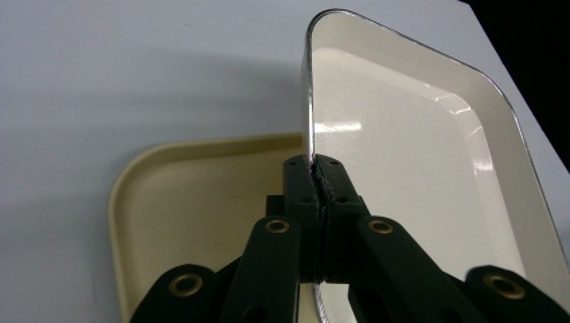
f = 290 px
The point at <218, 18> or the dish located at <403, 155>: which one is nearer the camera? Tell me briefly. Answer: The dish located at <403, 155> sits closer.
If you measured straight from the dish located at <403, 155> to the point at <170, 50> with a ruler, what would you get? A rough figure will do. Tell me briefly. Answer: They're about 163 mm apart.
Which is closest to the camera between the point at <547, 162> and the point at <235, 194>? Tell me briefly. Answer: That's the point at <235, 194>.
What's the z-distance of the point at <437, 166> from the camera? A rough figure will do. Tell me briefly. Answer: The point at <437, 166> sits about 166 mm away.
Could you check which is nearer to the camera, the point at <399, 61> or the point at <4, 189>? Tell me briefly. Answer: the point at <4, 189>
